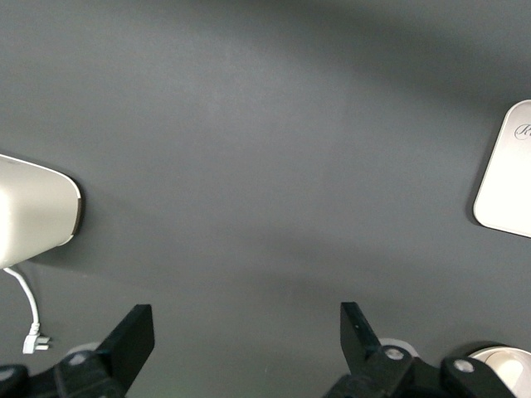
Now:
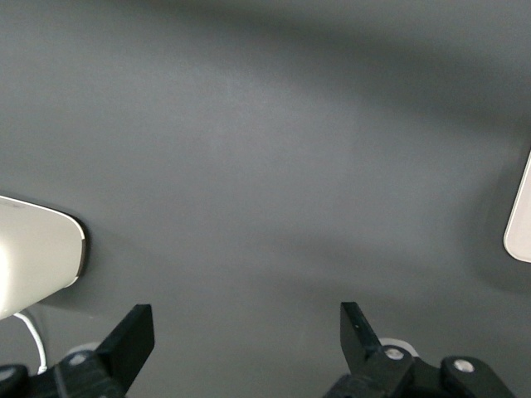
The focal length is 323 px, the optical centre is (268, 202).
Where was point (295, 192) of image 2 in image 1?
[288, 159]
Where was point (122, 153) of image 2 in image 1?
[120, 115]
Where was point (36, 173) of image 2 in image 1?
[30, 131]
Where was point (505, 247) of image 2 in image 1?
[474, 215]
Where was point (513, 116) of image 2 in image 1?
[488, 95]
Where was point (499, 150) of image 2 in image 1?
[474, 126]
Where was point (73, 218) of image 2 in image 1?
[69, 177]
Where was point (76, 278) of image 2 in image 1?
[71, 236]
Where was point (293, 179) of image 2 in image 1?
[286, 146]
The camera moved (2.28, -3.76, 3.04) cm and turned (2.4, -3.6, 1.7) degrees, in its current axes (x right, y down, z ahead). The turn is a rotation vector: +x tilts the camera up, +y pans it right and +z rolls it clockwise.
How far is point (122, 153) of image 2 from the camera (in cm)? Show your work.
Same point in image 1: (120, 115)
Lens distortion: small
Without the rotation = (120, 115) rotated by (-2.4, 3.6, -1.7) degrees = (143, 135)
Shift in x = 143 - 122 = 21 px
Pixels from centre = 143 - 268 = -125 px
Depth = (focal length · move right - pixels from centre · move ahead) / shift = (323 · 2.28 - (-125) · 3.04) / 21 = (736.44 - (-380)) / 21 = 1116.44 / 21 = 53.2 cm
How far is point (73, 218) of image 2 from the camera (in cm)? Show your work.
Same point in image 1: (69, 177)
Lens distortion: small
Without the rotation = (69, 177) rotated by (-2.4, 3.6, -1.7) degrees = (96, 197)
Shift in x = 96 - 73 = 23 px
Pixels from centre = 96 - 268 = -172 px
Depth = (focal length · move right - pixels from centre · move ahead) / shift = (323 · 2.28 - (-172) · 3.04) / 23 = (736.44 - (-522.88)) / 23 = 1259.32 / 23 = 54.8 cm
